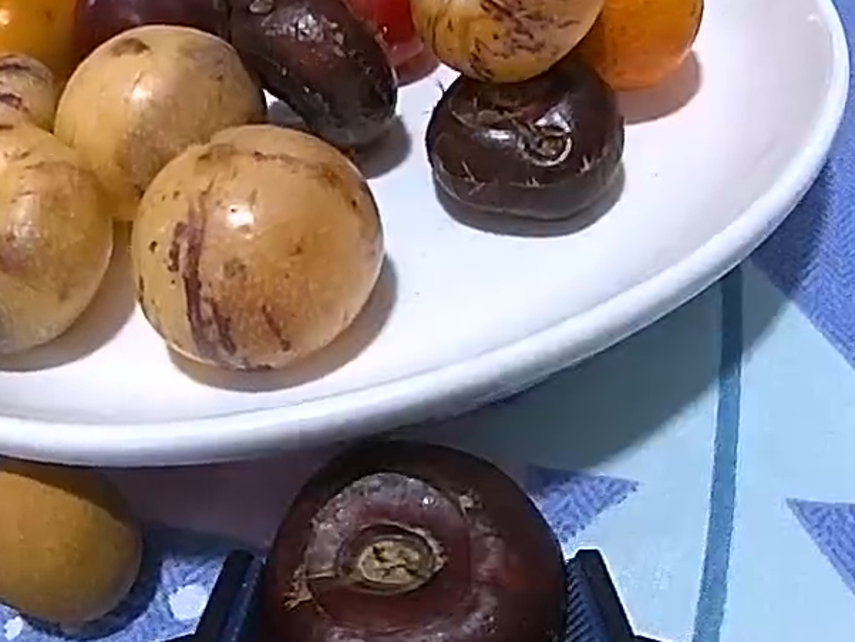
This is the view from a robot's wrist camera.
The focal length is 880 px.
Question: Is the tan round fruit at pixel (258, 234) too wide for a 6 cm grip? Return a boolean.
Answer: false

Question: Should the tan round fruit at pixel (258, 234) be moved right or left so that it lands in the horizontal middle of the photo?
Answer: right

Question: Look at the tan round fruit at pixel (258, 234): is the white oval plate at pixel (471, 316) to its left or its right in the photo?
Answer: right

